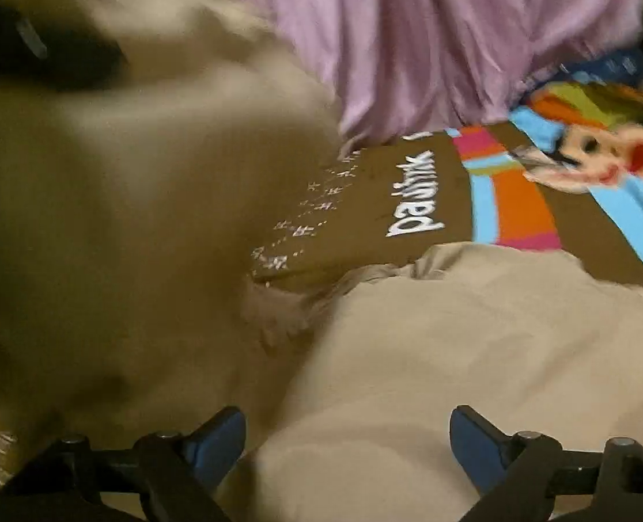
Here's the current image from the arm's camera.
Can you tell me whether the spot at (575, 472) or the spot at (611, 140) is closer to the camera? Between the spot at (575, 472) and the spot at (611, 140), the lens is nearest to the spot at (575, 472).
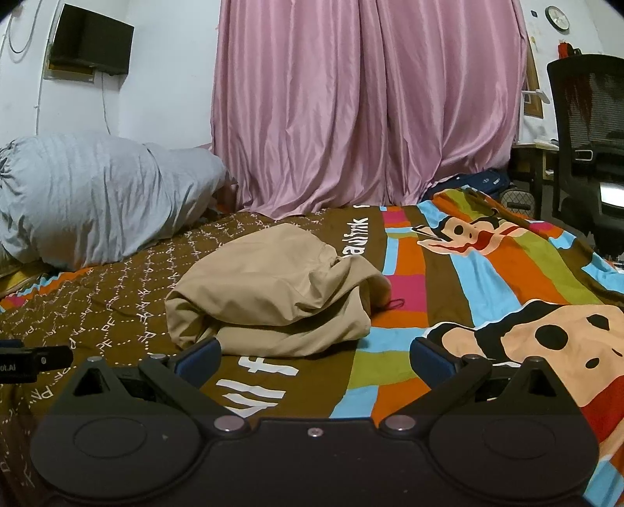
Can you tell me whether the spot at (346, 359) or the spot at (242, 80) is closer to the camera? Between the spot at (346, 359) and the spot at (242, 80), the lens is nearest to the spot at (346, 359).
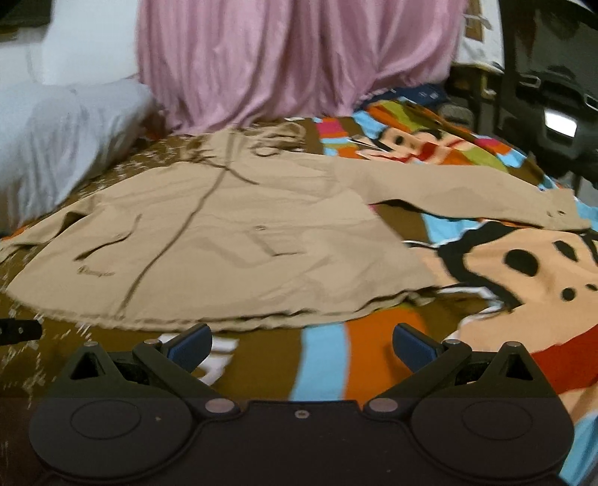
Can you tell me whether the spot at (224, 227) or the spot at (350, 253) is closer to the camera? Between the spot at (224, 227) and the spot at (350, 253), the lens is nearest to the spot at (350, 253).
